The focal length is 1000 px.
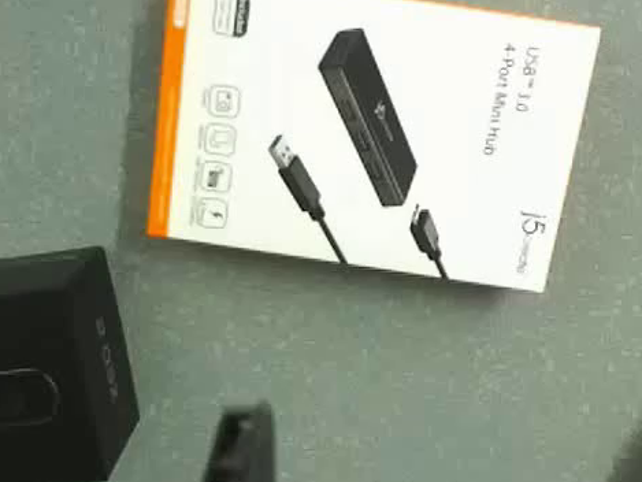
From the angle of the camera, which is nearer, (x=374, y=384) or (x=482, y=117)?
(x=482, y=117)

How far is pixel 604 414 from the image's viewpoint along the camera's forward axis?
54.7 centimetres

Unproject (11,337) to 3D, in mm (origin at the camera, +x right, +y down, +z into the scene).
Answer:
(-145, 46, 472)

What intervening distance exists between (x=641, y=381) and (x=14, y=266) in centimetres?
34.0

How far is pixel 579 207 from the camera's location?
0.521 metres

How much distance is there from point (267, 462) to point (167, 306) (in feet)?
1.313

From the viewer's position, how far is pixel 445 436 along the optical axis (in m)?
0.554

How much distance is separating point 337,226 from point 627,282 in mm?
164

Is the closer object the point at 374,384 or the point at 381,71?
the point at 381,71

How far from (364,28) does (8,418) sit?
249 millimetres

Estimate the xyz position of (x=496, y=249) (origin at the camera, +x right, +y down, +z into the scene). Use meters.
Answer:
(0.085, 0.005, 0.485)

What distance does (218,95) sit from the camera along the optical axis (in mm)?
473

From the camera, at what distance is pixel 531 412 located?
1.802ft

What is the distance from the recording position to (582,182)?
20.39 inches

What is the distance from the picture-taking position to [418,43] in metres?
0.465

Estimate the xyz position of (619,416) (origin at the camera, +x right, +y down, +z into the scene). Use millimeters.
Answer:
(165, 98, 547)

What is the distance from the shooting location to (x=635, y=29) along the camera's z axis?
500 mm

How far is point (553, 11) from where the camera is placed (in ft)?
1.637

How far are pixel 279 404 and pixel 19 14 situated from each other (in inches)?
9.53

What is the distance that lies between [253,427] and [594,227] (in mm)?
407
